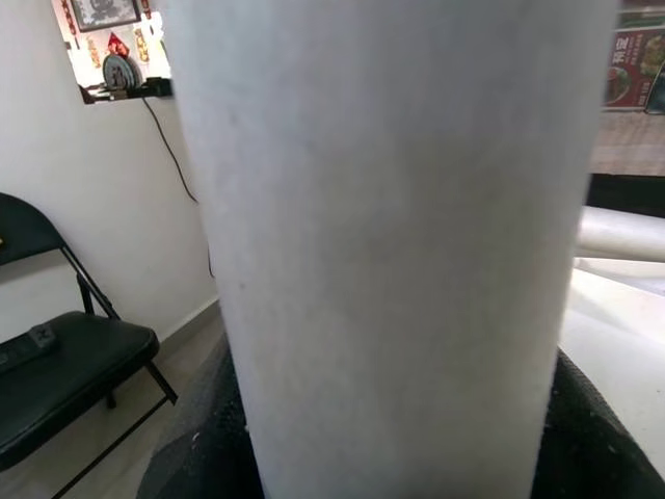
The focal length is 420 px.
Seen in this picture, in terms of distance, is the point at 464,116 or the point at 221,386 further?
the point at 221,386

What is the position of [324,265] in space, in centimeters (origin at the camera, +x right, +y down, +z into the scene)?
(-0.1, 0.2, 5.1)

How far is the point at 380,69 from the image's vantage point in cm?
4.3

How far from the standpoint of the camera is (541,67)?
0.142 ft

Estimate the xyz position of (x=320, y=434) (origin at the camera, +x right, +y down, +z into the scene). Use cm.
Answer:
(-0.2, 2.5, 5.7)

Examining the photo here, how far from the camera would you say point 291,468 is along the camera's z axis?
0.193 feet

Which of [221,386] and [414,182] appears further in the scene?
[221,386]

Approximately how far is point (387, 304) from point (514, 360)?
0.77 inches

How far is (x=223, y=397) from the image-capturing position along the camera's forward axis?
0.212 feet

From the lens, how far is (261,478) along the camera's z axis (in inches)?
2.49

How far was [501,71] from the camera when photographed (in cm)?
4.3

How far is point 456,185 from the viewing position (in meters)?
0.046

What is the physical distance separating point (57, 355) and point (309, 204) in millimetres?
989

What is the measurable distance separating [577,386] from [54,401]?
898mm

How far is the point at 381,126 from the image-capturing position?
0.147ft

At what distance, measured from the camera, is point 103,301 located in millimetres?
960

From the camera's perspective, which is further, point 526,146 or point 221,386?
point 221,386

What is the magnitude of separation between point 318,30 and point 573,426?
2.60 inches

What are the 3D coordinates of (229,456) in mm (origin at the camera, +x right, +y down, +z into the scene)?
(-15, 30, 60)

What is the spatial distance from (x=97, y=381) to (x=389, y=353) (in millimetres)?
893
